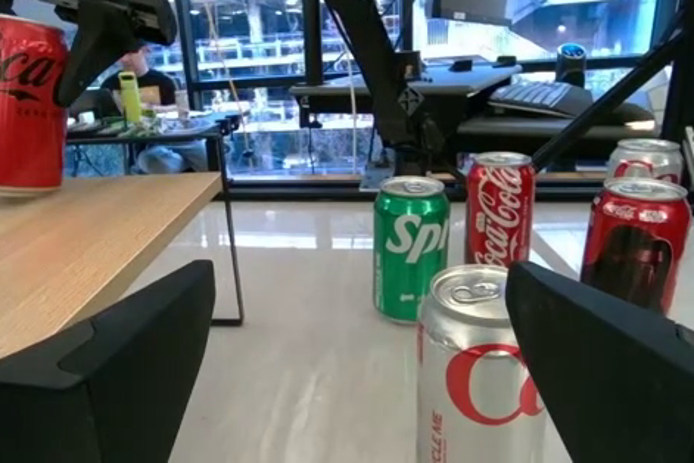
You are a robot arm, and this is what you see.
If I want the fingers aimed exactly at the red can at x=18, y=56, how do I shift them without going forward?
Move 19.5 cm to the left and 3.9 cm up.
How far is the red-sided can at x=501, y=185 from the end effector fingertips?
The fingertips are 39.2 cm from the red-sided can at x=501, y=185.
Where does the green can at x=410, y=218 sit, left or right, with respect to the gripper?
My answer: right.
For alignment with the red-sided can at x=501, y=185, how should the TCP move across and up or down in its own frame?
In the gripper's frame, pointing the fingers straight at the red-sided can at x=501, y=185 calls for a shift of 17.9 cm to the right and 8.4 cm down.
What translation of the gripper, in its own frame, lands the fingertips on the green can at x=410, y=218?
In the end effector's own frame, reaching the green can at x=410, y=218 takes a move of 7.6 cm to the right, 8.8 cm down and 26.1 cm forward.
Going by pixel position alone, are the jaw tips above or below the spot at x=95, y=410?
The jaw tips appear above the spot at x=95, y=410 in the photo.
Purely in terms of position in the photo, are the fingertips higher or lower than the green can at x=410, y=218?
The fingertips are lower in the photo.
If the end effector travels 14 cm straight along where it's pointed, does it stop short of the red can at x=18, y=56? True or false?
True
